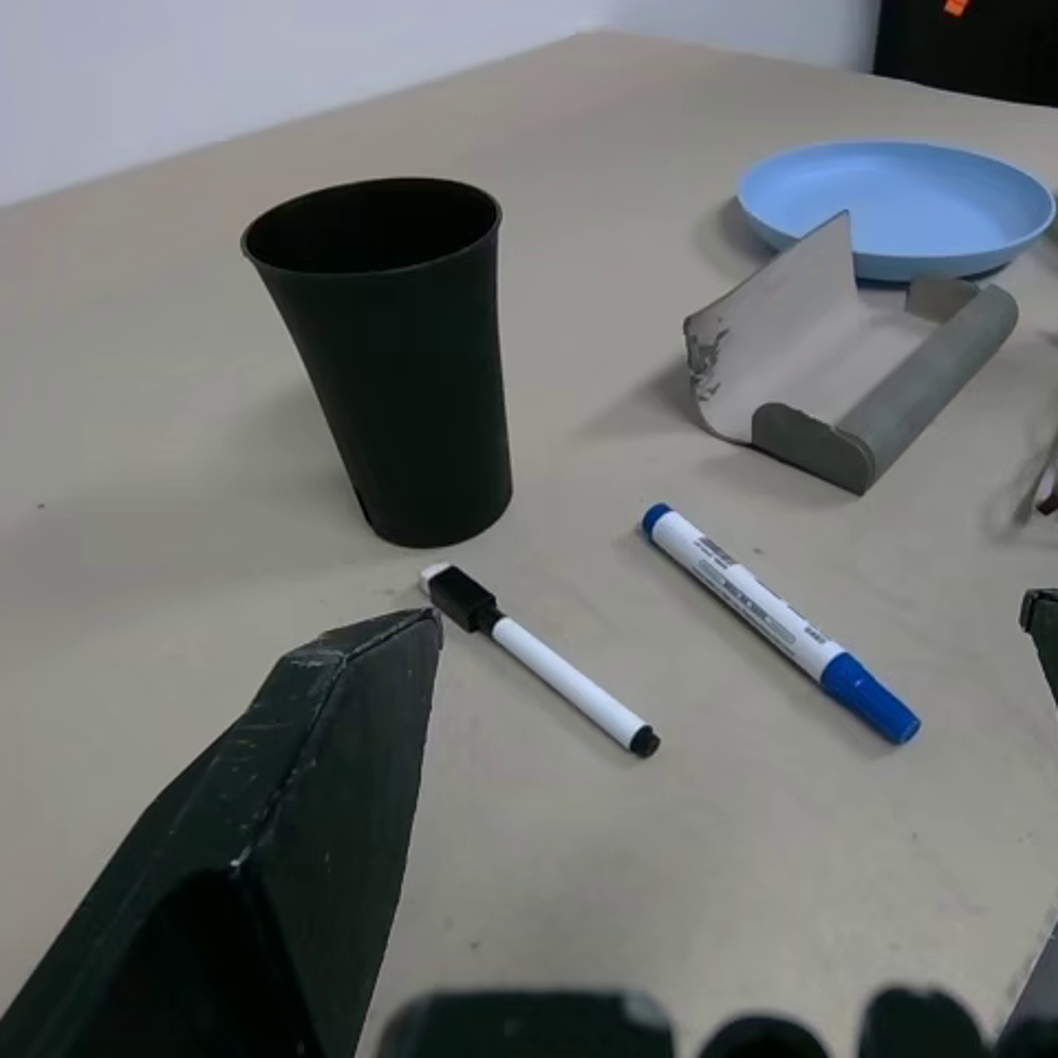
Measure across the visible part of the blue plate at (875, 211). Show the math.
Actual span ~ 17.8 cm
Opposite edges: (746, 211), (1054, 211)
Span in the image = 1054 - 746 = 308 px
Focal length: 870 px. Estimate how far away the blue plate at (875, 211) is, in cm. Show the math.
Depth = focal length * actual span / span in the image = 870 * 17.8 / 308 = 50.3 cm
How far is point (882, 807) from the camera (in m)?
0.241
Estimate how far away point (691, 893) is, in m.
0.223
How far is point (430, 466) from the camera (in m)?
0.298
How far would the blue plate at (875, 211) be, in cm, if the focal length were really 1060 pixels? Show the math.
Depth = focal length * actual span / span in the image = 1060 * 17.8 / 308 = 61.3 cm
